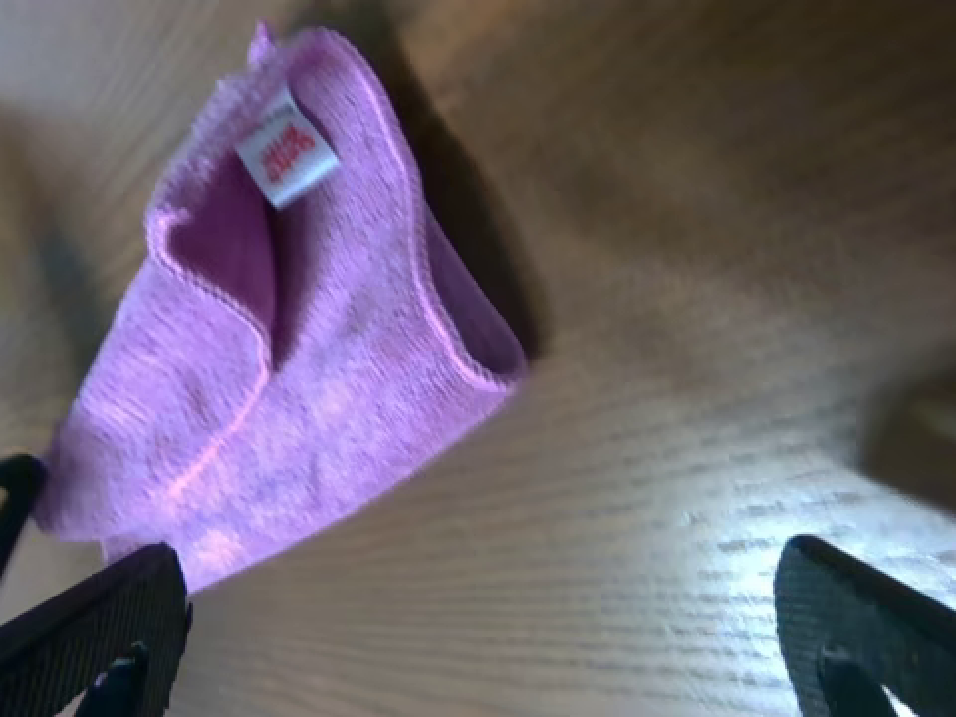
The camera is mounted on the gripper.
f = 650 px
For the fingertips to be even with the cloth seen at 311,351, the arm must advance 9 centimeters.
The left/right displacement of the cloth seen at 311,351 relative to the tool tip is 4 centimeters to the left.
